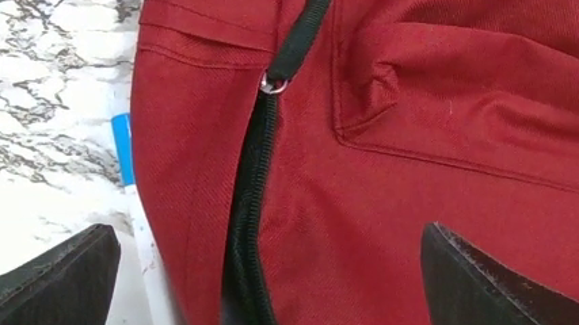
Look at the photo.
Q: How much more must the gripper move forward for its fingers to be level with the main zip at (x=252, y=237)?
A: In the gripper's forward direction, the gap from the tips to the main zip at (x=252, y=237) measures 1.5 inches.
